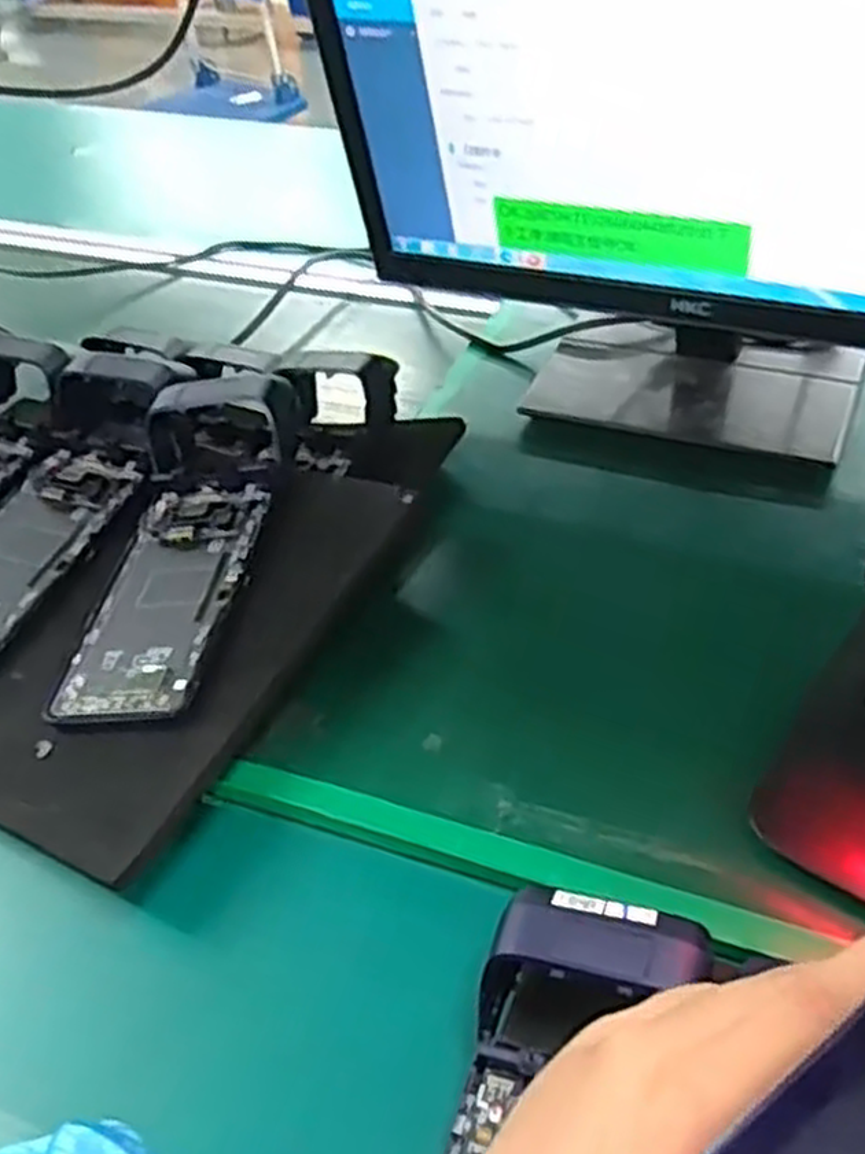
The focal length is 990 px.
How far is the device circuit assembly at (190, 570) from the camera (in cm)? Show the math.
Edges: (244, 371), (123, 723)
True size ~ 19.7 cm
Apparent size = sqrt((244 - 123)**2 + (723 - 371)**2) = 372 px
Distance = focal length * true size / apparent size = 990 * 19.7 / 372 = 52.4 cm
